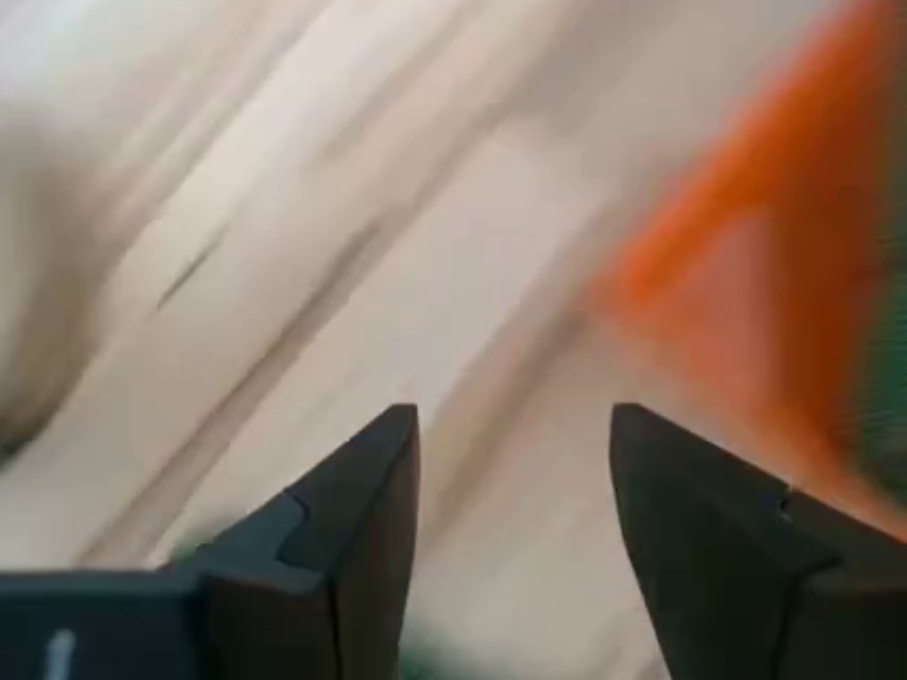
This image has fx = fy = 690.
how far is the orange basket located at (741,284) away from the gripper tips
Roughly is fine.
It measures 12 cm.
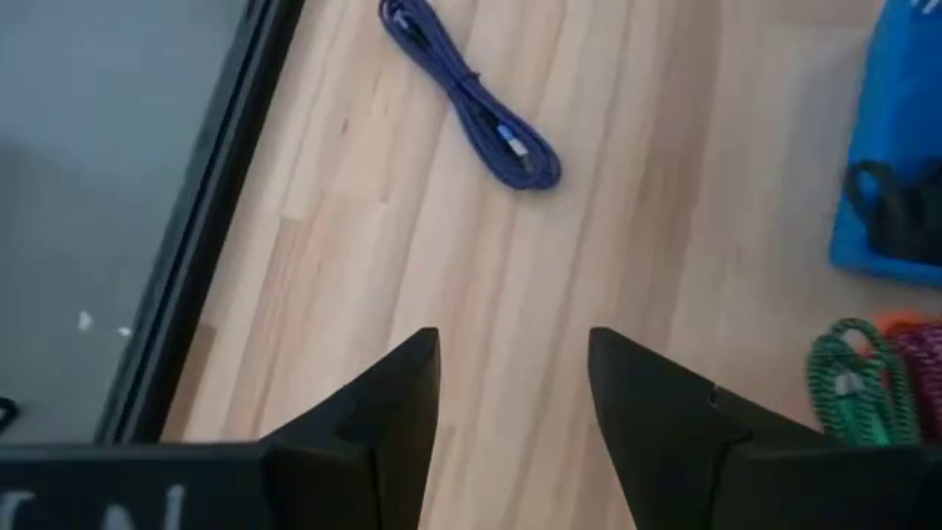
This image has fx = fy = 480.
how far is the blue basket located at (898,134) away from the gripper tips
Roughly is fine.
It measures 17 cm.
